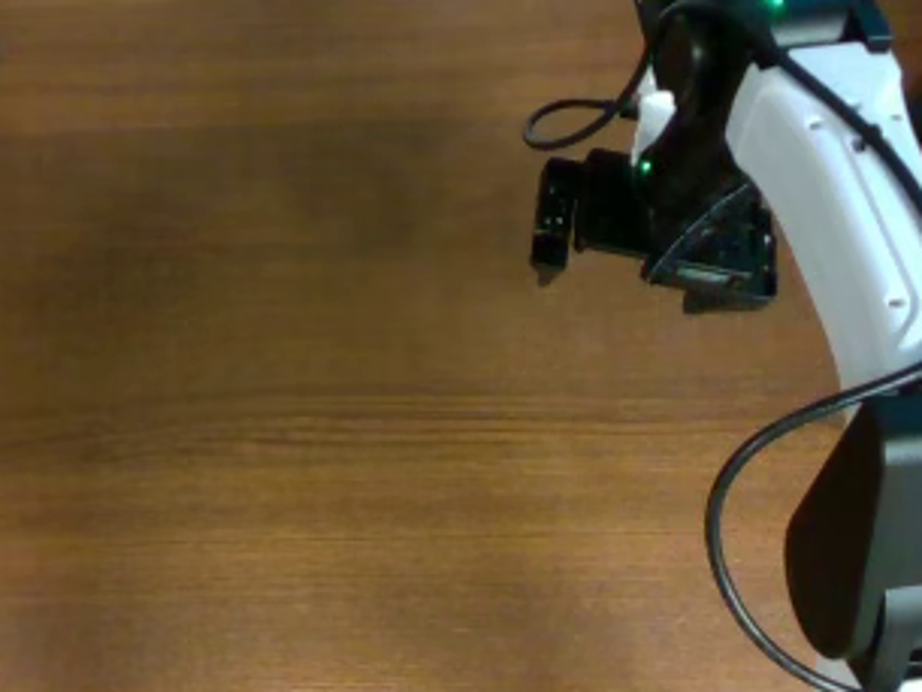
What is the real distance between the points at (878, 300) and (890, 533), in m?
0.091
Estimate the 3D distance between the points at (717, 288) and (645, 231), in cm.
5.9
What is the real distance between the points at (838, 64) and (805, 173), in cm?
5.6
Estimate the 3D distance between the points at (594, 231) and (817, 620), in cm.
28.2
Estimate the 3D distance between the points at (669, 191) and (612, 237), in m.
0.051
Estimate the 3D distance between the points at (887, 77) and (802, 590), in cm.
22.3
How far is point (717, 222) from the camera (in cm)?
74.4
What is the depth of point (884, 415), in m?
0.495
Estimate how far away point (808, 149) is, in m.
0.577
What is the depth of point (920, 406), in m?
0.497
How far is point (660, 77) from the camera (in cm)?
73.1
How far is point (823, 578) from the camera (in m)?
0.553
